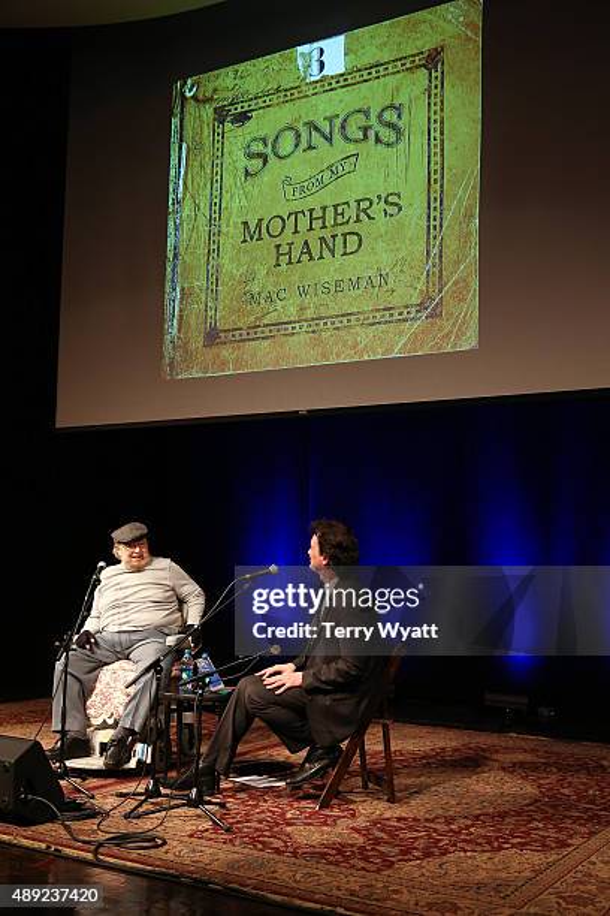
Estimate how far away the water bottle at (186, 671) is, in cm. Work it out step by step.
Edge pixels: (186, 648), (186, 693)
True size parallel to the image plane: about 20.6 cm
Apparent size = 693 - 648 = 45 px
Focal length: about 1070 px
Depth = focal length * true size / apparent size = 1070 * 20.6 / 45 = 489.8 cm
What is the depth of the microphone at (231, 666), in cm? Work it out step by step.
Edge pixels: (180, 662), (283, 657)
True size parallel to the image plane: about 40.1 cm
Apparent size = sqrt((283 - 180)^2 + (662 - 657)^2) = 103 px
Depth = focal length * true size / apparent size = 1070 * 40.1 / 103 = 416.6 cm
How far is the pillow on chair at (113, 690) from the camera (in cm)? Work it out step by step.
Edge pixels: (124, 660), (94, 729)
True size parallel to the image plane: about 35.6 cm
Apparent size = sqrt((124 - 94)^2 + (729 - 660)^2) = 75 px
Depth = focal length * true size / apparent size = 1070 * 35.6 / 75 = 507.9 cm
